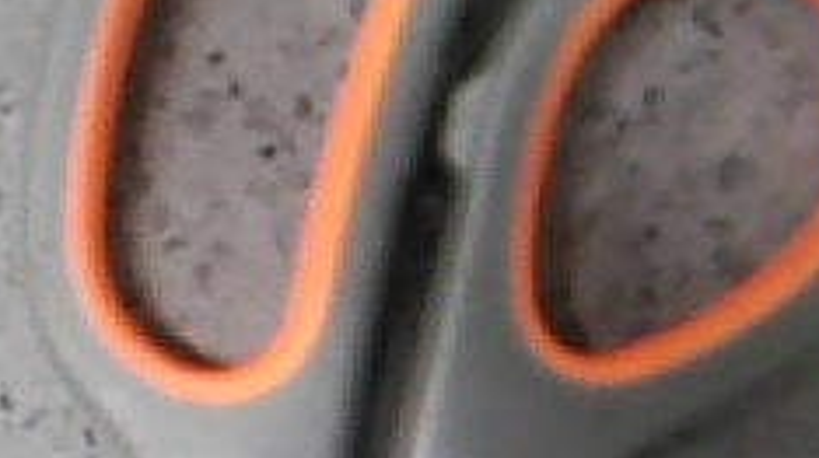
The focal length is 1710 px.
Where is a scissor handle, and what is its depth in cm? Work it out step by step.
Pixel: (243, 442)
Endpoints: (34, 157), (386, 250)
Size in the image = sqrt((386 - 34)**2 + (250 - 157)**2) = 364 px
True size ~ 3.1 cm
Depth = focal length * true size / size in the image = 1710 * 3.1 / 364 = 14.6 cm
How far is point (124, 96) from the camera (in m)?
0.154
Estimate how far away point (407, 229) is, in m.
0.150
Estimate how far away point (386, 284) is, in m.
0.148
